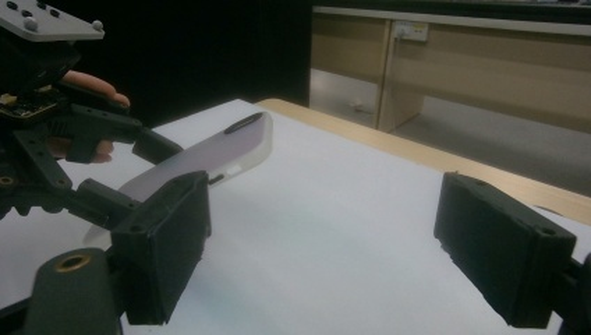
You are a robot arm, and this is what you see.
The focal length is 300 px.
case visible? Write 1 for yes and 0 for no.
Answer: 1
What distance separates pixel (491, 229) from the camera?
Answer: 7.6 centimetres
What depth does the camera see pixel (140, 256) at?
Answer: 6.2 centimetres
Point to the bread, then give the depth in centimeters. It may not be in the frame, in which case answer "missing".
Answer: missing
